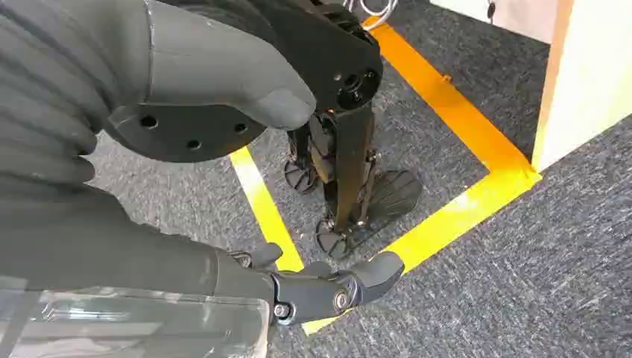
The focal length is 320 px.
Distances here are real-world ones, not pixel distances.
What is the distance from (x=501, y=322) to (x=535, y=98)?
16.26 inches

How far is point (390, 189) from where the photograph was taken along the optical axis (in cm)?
66.5

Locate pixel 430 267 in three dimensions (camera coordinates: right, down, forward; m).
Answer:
(0.209, 0.157, 0.590)

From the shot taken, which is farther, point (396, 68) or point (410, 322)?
point (396, 68)

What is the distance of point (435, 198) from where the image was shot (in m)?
0.632

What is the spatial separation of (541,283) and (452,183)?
0.219 metres

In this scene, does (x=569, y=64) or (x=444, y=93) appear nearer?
(x=569, y=64)

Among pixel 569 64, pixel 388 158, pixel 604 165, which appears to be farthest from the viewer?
pixel 388 158

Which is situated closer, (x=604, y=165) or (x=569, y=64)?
(x=569, y=64)

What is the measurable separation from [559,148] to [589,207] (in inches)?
4.23

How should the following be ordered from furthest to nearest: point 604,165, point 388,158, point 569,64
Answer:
point 388,158
point 604,165
point 569,64

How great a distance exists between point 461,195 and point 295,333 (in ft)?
1.389

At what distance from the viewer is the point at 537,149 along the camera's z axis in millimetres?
496

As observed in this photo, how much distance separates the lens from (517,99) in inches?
24.52

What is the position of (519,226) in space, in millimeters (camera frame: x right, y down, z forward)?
(351, 77, 552)

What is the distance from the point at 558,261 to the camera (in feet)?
1.670

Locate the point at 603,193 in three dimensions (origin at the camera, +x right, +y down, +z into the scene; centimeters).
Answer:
(45.8, 1.9, 51.0)

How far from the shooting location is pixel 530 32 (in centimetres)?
63.6

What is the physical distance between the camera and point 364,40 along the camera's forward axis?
0.290m

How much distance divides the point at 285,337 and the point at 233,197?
37.4cm

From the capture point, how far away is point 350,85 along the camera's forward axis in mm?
323

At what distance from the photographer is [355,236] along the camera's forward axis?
66.6cm

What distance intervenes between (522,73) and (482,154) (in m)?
0.185
